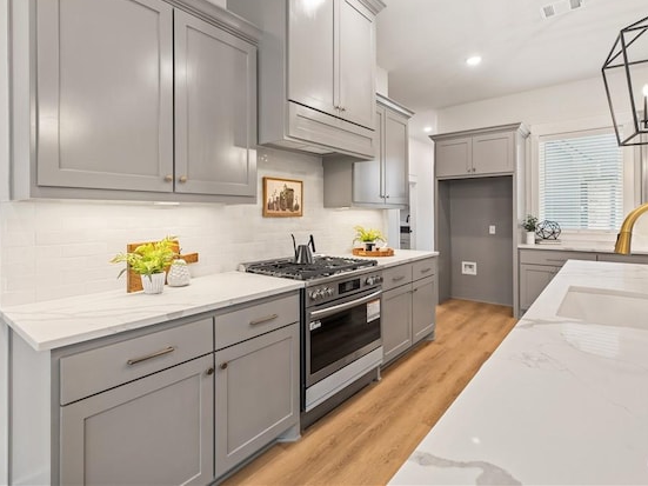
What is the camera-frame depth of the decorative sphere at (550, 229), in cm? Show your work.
Edges: (535, 230), (561, 230)
Real span parallel to the image plane ≈ 33.6 cm
Span in pixels = 561 - 535 = 26 px
Focal length ≈ 380 px
Distance = focal length * real span / span in pixels = 380 * 33.6 / 26 = 491.1 cm
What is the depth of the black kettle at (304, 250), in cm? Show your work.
Edges: (309, 235), (309, 264)
Real span parallel to the image plane ≈ 20.9 cm
Span in pixels = 264 - 235 = 29 px
Distance = focal length * real span / span in pixels = 380 * 20.9 / 29 = 273.9 cm
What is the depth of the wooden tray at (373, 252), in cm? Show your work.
Edges: (351, 252), (394, 252)
Real span parallel to the image plane ≈ 39.9 cm
Span in pixels = 394 - 351 = 43 px
Distance = focal length * real span / span in pixels = 380 * 39.9 / 43 = 352.6 cm
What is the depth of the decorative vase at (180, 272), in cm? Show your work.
Edges: (178, 258), (178, 287)
Real span parallel to the image plane ≈ 15.5 cm
Span in pixels = 287 - 258 = 29 px
Distance = focal length * real span / span in pixels = 380 * 15.5 / 29 = 203.1 cm
